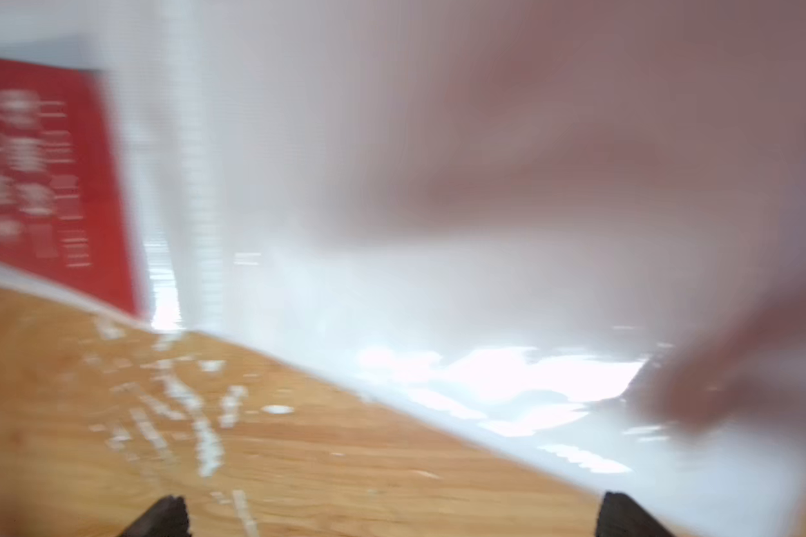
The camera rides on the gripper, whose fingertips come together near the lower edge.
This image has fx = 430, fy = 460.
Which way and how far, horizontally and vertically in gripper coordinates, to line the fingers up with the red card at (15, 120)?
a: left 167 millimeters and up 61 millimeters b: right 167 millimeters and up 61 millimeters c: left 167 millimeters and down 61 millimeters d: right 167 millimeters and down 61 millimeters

a

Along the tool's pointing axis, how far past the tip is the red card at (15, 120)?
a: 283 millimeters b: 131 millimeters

b

